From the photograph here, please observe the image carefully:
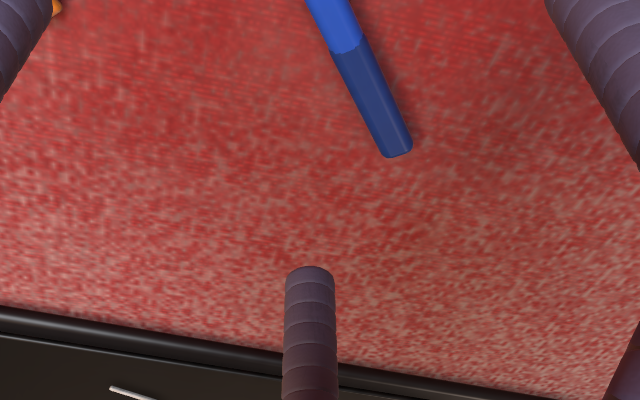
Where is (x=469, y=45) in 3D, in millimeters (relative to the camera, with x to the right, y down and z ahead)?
(49, -50, 197)

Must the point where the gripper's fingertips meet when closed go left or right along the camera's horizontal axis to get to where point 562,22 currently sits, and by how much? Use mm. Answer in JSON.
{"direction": "right", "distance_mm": 44}

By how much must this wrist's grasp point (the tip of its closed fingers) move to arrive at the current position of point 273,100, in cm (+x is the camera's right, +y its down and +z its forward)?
(-1.3, -1.7, 8.3)

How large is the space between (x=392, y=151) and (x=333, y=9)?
0.06 m

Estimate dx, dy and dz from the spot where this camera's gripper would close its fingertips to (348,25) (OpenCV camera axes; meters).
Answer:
(0.012, -0.034, 0.053)

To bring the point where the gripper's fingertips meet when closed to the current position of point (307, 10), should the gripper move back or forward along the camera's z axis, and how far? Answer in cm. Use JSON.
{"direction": "forward", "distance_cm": 5.8}

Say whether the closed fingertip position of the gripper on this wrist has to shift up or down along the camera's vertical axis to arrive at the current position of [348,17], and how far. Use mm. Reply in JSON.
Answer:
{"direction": "up", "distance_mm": 36}

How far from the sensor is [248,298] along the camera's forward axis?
0.987 feet

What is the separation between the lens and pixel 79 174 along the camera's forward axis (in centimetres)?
23.7

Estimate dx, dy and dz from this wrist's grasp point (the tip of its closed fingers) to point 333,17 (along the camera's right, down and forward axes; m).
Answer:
(0.008, -0.036, 0.051)

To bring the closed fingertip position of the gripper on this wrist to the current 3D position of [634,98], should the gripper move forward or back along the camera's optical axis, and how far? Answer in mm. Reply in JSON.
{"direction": "back", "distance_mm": 50}

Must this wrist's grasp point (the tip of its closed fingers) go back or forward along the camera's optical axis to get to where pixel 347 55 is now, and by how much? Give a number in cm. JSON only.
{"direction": "forward", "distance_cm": 6.1}

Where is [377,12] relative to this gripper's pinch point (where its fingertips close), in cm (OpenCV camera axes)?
(2.1, -4.0, 5.9)

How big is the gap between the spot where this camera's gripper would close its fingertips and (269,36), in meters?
0.07

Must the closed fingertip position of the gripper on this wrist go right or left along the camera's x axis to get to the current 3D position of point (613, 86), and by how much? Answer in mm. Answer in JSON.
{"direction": "right", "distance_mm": 44}

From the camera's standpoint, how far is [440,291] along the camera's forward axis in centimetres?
29.8

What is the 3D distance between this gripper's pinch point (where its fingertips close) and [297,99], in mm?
85

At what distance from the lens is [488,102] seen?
0.21 m
